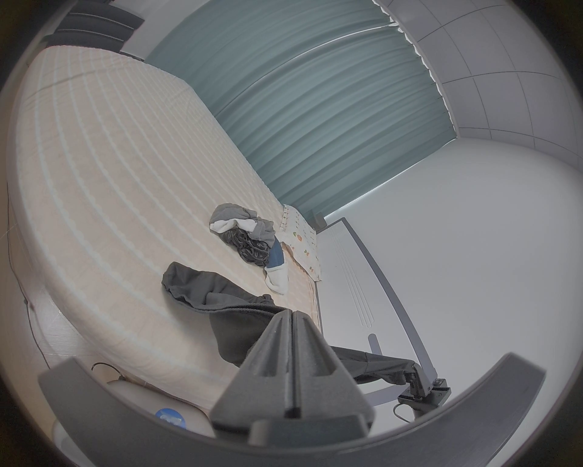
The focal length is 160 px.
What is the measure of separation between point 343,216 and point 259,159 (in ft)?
3.649

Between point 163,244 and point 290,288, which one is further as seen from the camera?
point 290,288

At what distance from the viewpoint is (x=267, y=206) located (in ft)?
3.710

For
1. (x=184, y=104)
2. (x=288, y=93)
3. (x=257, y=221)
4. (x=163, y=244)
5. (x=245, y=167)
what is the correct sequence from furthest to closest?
1. (x=288, y=93)
2. (x=245, y=167)
3. (x=184, y=104)
4. (x=257, y=221)
5. (x=163, y=244)

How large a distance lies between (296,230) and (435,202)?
1.096 meters

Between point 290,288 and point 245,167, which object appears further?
point 245,167

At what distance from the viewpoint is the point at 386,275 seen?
0.799 metres

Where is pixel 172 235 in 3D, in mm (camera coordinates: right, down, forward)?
(-321, 7, 364)

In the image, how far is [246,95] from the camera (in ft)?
4.247

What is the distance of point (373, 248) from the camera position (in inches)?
40.64

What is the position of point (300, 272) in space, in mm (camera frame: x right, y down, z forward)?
(62, 260, 1020)

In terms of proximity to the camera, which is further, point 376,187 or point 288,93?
point 376,187

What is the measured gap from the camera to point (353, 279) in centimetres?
91.2

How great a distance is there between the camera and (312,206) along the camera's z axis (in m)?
1.887

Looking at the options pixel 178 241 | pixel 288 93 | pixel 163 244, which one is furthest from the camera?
pixel 288 93

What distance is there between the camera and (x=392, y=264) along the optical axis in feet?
2.731

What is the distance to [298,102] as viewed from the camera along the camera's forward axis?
1330 millimetres

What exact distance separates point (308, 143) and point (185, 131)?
1.235 metres

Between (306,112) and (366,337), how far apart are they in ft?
6.234

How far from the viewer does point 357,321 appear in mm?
690

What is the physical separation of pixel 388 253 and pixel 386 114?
1.556 metres

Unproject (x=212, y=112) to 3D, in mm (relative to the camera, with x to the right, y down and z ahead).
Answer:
(-857, -1318, 1347)

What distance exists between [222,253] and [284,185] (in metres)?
1.404
